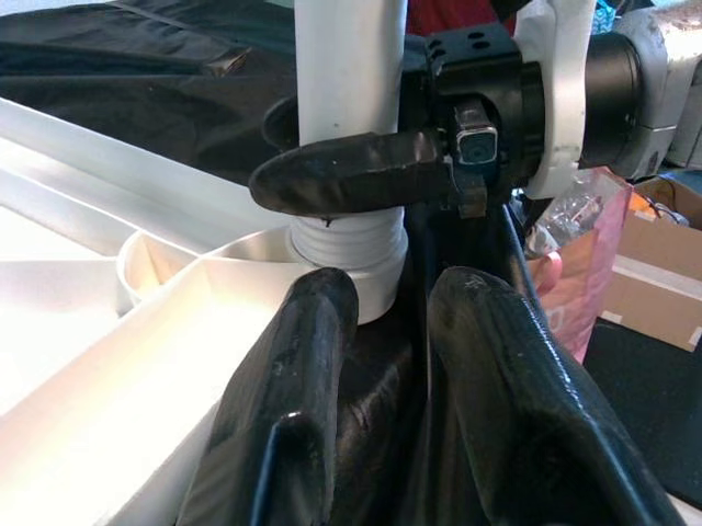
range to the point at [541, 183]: 15.0 cm
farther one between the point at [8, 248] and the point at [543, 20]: the point at [8, 248]
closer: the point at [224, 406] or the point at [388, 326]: the point at [224, 406]
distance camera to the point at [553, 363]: 6.2 cm
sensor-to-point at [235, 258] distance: 17.1 cm
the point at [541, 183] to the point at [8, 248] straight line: 23.1 cm
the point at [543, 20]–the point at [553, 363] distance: 10.9 cm
